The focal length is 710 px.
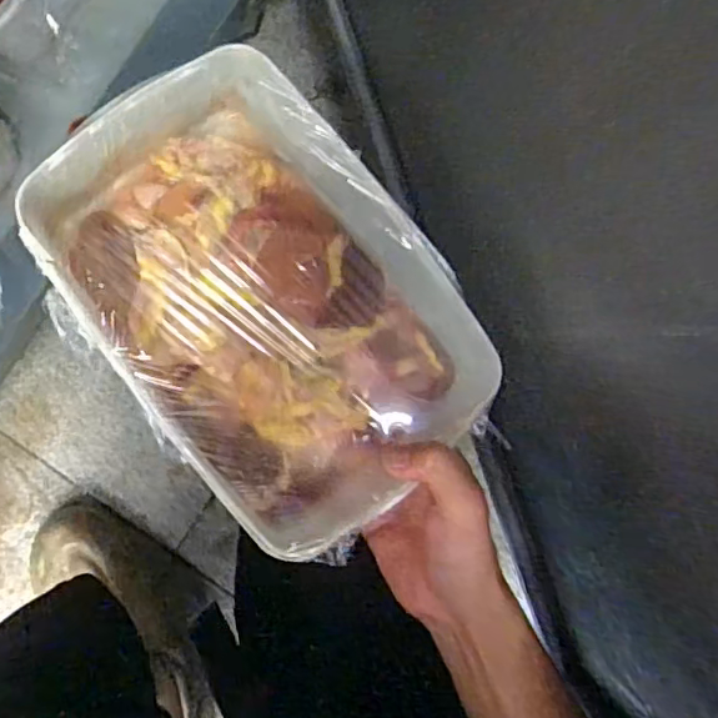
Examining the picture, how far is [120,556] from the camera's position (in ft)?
2.532

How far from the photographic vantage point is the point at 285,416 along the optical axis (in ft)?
1.441

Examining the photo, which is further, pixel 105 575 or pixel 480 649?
pixel 105 575

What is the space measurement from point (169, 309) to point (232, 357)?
51mm

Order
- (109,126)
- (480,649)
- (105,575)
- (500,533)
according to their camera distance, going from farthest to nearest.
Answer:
(105,575) → (500,533) → (480,649) → (109,126)

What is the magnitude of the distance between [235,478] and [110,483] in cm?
41.1

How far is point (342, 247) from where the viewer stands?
46.3 centimetres

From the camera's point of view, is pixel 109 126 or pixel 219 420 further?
pixel 219 420

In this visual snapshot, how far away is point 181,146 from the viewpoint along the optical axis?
0.447m

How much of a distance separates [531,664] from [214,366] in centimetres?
24.8

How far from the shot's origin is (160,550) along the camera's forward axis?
30.84 inches

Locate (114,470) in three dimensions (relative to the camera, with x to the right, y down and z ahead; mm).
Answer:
(-278, 126, 783)

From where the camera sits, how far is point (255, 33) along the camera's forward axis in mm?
790

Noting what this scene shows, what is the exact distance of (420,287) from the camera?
45.2 centimetres

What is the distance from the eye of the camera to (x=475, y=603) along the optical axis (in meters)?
0.421

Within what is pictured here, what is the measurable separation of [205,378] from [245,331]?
3.8cm

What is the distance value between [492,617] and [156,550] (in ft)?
1.562

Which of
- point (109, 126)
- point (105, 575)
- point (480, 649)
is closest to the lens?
point (109, 126)

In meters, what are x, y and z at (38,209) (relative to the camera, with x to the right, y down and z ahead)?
(-0.186, -0.087, 0.387)

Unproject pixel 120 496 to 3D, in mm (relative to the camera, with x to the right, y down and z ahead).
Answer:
(-270, 155, 782)

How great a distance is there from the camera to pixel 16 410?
2.547 ft

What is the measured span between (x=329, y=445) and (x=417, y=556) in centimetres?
8.3

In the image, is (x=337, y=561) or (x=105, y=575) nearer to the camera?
(x=337, y=561)
